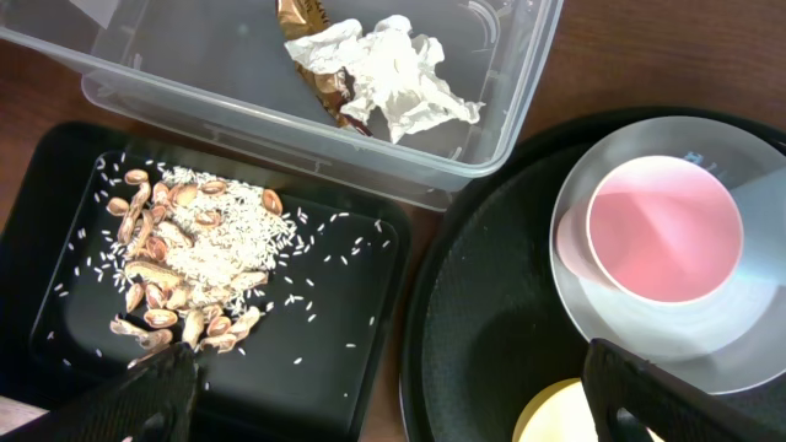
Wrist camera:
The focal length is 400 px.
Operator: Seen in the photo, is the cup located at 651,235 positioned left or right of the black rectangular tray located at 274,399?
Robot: Right
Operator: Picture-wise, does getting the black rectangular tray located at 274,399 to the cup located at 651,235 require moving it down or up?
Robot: Up
